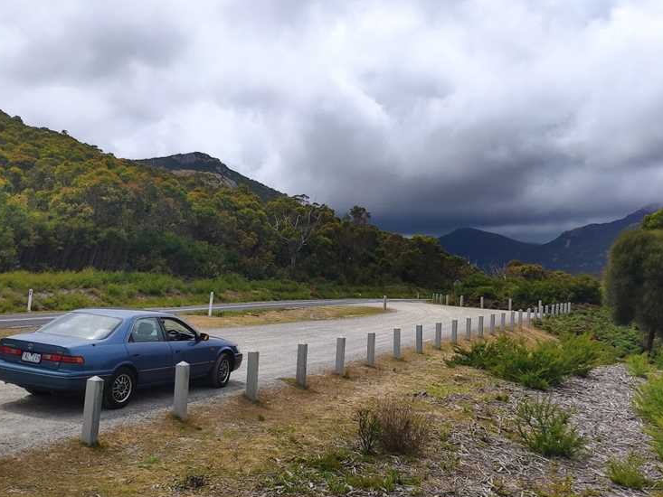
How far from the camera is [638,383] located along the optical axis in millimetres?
18295

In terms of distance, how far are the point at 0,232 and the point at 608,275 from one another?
111 feet

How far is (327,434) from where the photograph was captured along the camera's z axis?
8.16 m

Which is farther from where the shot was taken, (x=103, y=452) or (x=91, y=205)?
(x=91, y=205)

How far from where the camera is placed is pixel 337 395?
35.4 ft

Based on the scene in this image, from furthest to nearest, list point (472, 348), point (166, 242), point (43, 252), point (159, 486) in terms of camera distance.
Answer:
1. point (166, 242)
2. point (43, 252)
3. point (472, 348)
4. point (159, 486)

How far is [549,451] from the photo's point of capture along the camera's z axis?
8.83 metres

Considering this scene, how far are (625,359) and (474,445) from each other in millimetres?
20062

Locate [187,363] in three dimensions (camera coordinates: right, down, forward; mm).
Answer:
(-2265, 1821, 8949)

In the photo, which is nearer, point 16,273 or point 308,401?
point 308,401

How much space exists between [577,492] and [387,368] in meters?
7.27

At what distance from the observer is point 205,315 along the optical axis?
2527 centimetres

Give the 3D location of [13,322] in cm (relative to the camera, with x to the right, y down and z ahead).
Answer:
(-1101, 256, 1988)

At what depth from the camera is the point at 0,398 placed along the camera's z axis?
897cm

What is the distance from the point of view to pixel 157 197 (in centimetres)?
4784

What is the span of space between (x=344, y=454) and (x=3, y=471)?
381 cm

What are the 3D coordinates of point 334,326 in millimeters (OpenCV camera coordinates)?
(130, 3508, 25139)

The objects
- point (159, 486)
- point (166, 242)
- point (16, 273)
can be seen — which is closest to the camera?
point (159, 486)

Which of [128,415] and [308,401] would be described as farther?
[308,401]

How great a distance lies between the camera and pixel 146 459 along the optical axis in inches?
260

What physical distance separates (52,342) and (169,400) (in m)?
2.17

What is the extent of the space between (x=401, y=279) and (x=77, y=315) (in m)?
68.8

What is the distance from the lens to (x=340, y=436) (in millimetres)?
8126
